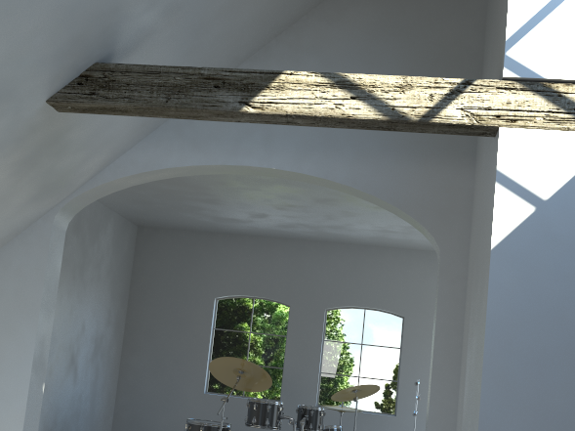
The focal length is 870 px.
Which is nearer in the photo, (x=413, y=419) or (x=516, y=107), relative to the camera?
(x=516, y=107)

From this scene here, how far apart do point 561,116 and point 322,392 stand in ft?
22.5

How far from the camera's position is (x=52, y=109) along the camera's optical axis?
472 centimetres

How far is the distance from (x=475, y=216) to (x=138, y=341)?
6.57 meters

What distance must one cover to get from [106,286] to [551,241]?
6847 millimetres

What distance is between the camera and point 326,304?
10.6 m

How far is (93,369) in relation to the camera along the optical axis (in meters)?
9.80

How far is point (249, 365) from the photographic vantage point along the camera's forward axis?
26.1 ft

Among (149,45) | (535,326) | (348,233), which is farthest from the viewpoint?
(348,233)

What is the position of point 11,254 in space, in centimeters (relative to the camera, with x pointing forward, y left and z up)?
(578, 188, -26)

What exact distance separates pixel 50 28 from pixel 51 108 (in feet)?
2.32

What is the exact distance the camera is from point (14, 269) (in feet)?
18.9

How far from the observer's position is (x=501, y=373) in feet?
13.3

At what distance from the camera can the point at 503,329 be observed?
13.4 ft

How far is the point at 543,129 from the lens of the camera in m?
4.29

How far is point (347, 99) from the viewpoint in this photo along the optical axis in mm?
4413

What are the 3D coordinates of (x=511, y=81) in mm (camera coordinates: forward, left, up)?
(4331, -1085, 650)

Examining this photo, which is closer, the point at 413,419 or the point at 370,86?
the point at 370,86

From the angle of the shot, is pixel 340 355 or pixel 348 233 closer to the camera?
pixel 348 233

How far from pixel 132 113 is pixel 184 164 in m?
1.12

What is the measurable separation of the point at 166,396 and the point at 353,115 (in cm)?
708

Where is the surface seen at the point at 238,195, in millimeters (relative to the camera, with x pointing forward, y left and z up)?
(8453, 479, 190)

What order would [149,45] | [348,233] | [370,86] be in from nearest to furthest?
[370,86] < [149,45] < [348,233]
